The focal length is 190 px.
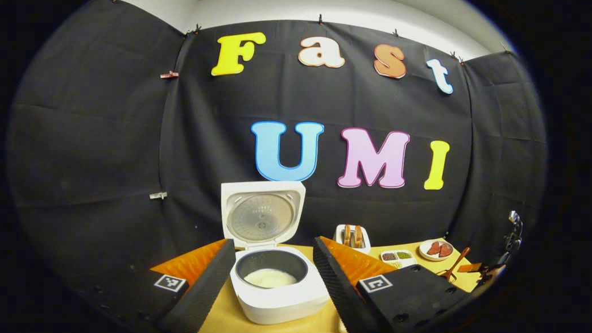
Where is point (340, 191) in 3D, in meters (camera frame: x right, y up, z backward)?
(0.210, -0.130, -0.818)

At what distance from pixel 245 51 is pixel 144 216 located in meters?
1.094

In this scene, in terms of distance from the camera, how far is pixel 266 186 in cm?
44.9

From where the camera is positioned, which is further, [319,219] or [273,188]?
[319,219]

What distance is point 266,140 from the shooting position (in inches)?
31.37

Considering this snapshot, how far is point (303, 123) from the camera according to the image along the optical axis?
0.785 meters

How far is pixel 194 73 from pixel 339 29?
855mm

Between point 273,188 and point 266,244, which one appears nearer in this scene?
point 273,188

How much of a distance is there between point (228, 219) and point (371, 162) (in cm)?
65.2

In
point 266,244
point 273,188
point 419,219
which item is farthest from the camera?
point 419,219

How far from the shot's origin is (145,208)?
635mm

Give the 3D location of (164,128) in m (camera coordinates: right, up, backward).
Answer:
(-0.685, 0.226, -0.750)

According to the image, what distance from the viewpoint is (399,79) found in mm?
733

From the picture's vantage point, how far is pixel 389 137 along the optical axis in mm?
766

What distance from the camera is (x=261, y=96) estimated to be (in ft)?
2.539

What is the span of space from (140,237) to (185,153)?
56.3 centimetres

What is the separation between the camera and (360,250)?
50.9 centimetres

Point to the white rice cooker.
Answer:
(277, 290)
